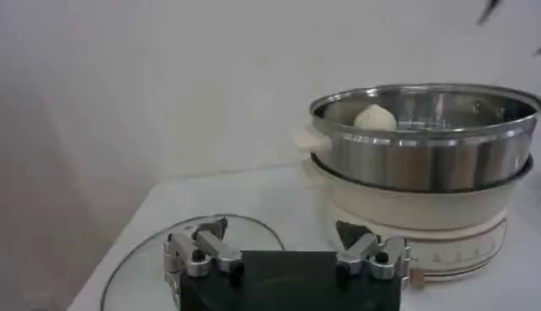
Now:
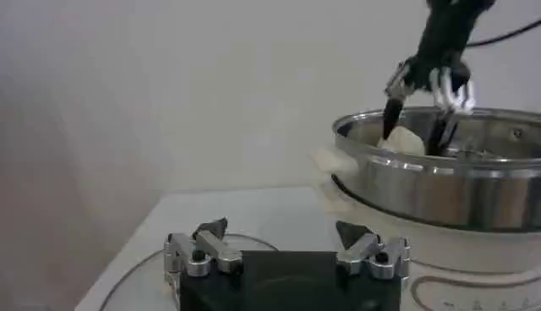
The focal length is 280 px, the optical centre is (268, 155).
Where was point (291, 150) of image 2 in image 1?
[274, 132]
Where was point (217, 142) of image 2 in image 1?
[202, 129]
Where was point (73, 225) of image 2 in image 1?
[65, 221]
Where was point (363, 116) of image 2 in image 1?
[338, 96]
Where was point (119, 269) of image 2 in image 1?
[118, 257]
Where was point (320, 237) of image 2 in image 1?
[306, 212]
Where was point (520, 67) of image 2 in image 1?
[484, 40]
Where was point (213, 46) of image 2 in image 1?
[191, 35]
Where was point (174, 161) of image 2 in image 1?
[161, 151]
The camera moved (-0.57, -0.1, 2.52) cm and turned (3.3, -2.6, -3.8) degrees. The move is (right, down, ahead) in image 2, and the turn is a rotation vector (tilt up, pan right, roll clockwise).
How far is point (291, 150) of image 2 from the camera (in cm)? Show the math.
In image 1: (274, 132)
Lens distortion: small
With the camera's turn undone = (274, 132) rotated by (-3.3, 2.6, 3.8) degrees = (288, 149)
Shift in x = 288 - 291 = -3 px, too small to triangulate
Depth ≈ 70.9 cm
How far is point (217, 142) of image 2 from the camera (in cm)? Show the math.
In image 1: (202, 129)
Lens distortion: small
With the camera's turn undone = (202, 129) rotated by (-3.3, 2.6, 3.8) degrees = (217, 142)
Shift in x = 217 - 217 = 0 px, too small to triangulate
Depth ≈ 71.1 cm
